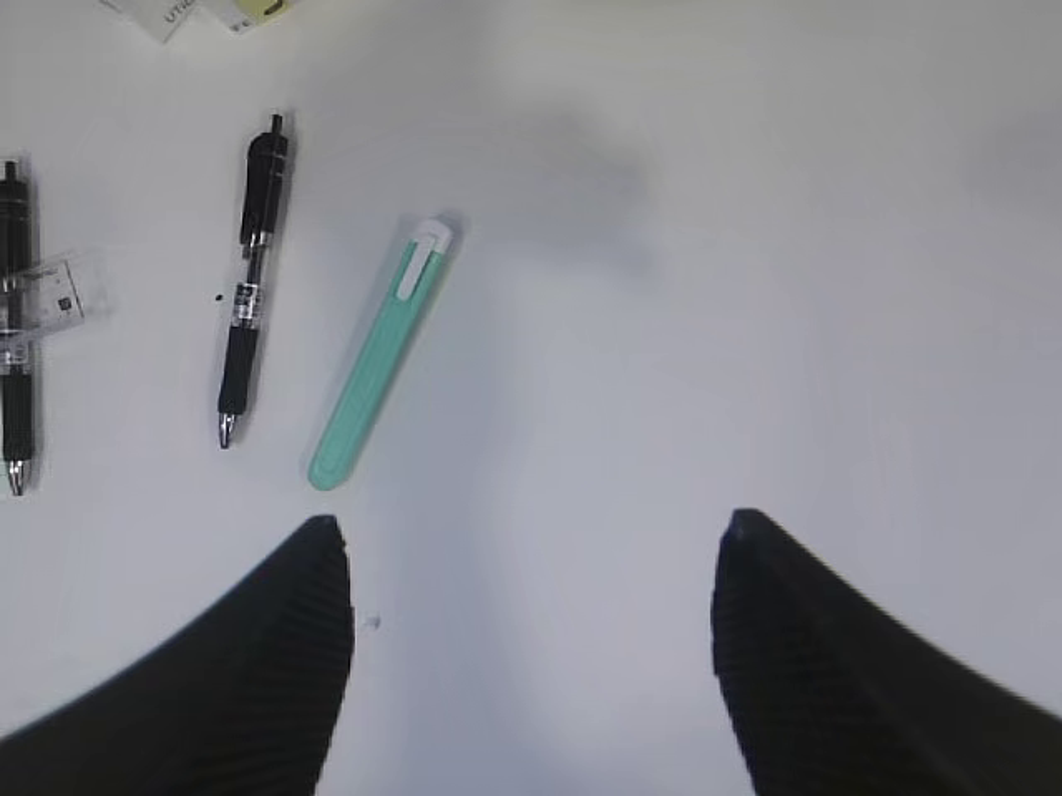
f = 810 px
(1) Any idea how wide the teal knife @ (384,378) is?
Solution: About 0.7 inches.
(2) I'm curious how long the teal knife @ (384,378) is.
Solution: Roughly 5.0 inches.
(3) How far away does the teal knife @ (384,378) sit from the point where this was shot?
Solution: Approximately 13.9 inches.
